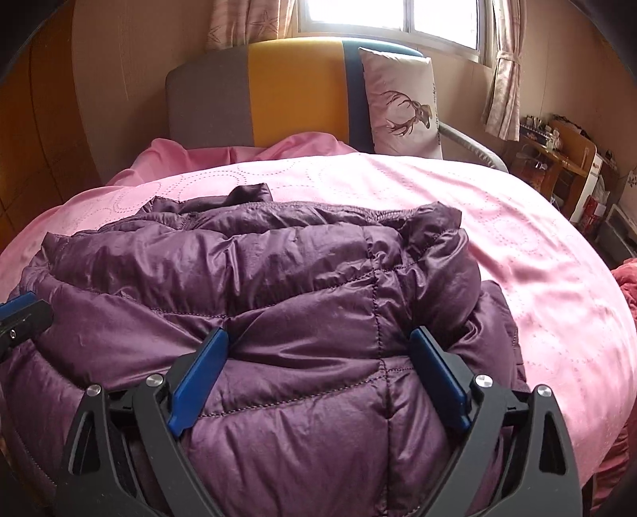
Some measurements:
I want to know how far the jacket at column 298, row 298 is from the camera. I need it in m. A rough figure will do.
Approx. 0.12 meters.
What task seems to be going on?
Grippers seem to be handling or folding a puffy garment on a bed.
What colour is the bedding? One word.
Pink
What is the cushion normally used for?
It is used for resting or leaning on comfortably.
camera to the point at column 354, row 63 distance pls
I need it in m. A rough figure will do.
Approx. 0.70 meters.
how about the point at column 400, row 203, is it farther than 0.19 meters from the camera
Yes.
